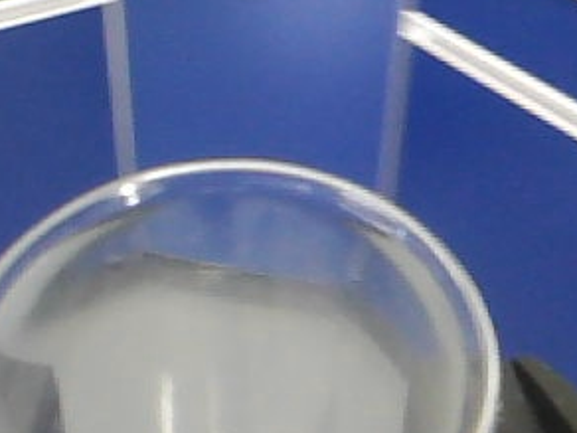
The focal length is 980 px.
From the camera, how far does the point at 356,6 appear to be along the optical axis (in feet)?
3.86

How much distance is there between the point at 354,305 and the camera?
0.421ft

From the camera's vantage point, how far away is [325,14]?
119.4 centimetres

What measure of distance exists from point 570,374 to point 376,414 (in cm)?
105.5

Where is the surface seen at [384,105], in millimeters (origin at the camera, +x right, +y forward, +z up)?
(122, 1250, 142)

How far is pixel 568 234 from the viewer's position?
1061mm

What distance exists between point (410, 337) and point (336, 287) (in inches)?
0.49

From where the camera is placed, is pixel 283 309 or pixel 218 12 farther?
pixel 218 12

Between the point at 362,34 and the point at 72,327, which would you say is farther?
the point at 362,34

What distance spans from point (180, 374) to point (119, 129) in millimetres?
1264

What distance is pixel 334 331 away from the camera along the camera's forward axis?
0.13m

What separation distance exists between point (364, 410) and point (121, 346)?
0.03m

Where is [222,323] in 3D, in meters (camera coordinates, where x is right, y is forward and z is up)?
(-0.009, 0.133, -0.015)

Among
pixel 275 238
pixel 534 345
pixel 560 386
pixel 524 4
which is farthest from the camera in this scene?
pixel 534 345

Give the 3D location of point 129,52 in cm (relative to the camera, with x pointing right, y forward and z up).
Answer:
(-21.3, 129.4, 22.0)

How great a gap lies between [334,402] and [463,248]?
111.6cm

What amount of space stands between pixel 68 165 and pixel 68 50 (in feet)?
0.57

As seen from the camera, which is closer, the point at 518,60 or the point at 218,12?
the point at 518,60

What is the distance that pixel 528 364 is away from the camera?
11.5 centimetres

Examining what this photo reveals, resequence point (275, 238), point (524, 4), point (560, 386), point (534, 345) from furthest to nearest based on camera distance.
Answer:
point (534, 345) > point (524, 4) > point (275, 238) > point (560, 386)

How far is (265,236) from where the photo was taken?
0.426 feet

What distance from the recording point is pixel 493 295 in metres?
1.21

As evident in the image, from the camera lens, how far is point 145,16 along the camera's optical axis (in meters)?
1.25
